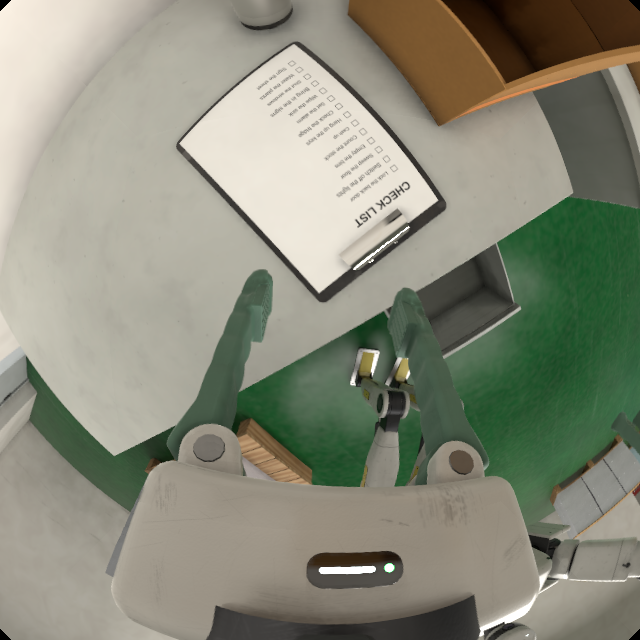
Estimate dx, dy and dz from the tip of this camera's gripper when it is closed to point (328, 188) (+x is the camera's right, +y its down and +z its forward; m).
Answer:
(0.002, -0.153, 0.134)

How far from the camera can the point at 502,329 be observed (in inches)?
48.56

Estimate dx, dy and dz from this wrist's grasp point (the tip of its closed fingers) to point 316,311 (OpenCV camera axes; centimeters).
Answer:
(-1.4, 0.0, 20.9)

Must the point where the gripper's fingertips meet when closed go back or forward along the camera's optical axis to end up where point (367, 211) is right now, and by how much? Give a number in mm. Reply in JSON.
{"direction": "forward", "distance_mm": 145}

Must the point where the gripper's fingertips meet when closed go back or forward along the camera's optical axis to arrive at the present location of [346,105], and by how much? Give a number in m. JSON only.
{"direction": "forward", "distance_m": 0.086}

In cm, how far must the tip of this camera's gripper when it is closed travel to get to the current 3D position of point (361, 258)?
17.8

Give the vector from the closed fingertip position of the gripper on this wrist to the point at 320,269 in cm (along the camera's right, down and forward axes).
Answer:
(-0.8, -5.5, 17.9)

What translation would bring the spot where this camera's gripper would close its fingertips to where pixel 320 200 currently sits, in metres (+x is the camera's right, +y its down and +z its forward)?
(-0.008, -0.139, 0.141)

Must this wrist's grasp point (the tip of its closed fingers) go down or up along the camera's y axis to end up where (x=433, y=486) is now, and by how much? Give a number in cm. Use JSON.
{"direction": "down", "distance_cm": 5.4}

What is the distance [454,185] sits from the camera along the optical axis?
30.4 centimetres

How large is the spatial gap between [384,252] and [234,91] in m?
0.305

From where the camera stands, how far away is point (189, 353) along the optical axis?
42.1 centimetres

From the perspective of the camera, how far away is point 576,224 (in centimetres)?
95.4

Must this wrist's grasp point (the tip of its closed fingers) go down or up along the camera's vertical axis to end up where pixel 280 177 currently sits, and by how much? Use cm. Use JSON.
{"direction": "up", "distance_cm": 16.8}

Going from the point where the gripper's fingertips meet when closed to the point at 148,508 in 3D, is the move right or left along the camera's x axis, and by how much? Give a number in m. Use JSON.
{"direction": "left", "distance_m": 0.045}

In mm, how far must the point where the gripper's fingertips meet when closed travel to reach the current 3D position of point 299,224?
193

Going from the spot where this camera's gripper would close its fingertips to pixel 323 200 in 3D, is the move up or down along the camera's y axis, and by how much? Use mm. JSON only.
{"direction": "up", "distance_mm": 139}

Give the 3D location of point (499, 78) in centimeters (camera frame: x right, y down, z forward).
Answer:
(15.0, -20.2, 12.1)

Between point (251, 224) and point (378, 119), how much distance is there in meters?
0.219

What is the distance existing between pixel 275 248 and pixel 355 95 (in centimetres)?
23.6
